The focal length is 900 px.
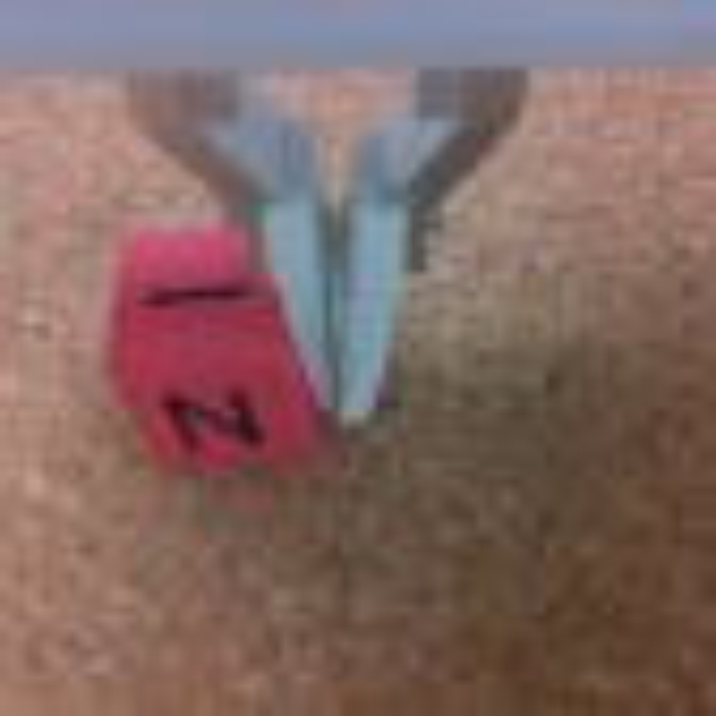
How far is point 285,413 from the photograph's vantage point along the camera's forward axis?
0.26 meters

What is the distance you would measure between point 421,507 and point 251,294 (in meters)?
0.09

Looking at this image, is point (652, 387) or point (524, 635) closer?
point (524, 635)

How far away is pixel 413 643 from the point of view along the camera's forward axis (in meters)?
0.16

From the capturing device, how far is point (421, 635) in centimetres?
16.5

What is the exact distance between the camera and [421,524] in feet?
0.58

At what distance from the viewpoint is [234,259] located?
25.2cm

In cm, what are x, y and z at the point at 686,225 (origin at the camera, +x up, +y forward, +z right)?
(3.2, 21.4, 7.6)

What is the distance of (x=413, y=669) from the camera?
0.16 metres

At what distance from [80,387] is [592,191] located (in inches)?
5.16

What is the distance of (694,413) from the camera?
185 millimetres

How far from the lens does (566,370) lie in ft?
0.64

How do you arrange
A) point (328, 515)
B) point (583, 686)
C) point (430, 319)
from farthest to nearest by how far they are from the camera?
point (430, 319) > point (328, 515) > point (583, 686)

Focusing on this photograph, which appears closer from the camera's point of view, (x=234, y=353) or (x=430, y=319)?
(x=430, y=319)

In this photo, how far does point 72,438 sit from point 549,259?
116 mm

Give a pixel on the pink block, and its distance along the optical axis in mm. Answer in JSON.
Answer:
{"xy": [200, 362], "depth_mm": 236}

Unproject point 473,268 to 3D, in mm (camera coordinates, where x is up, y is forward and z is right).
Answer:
(22, 213, 25)

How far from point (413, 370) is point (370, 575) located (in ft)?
0.16
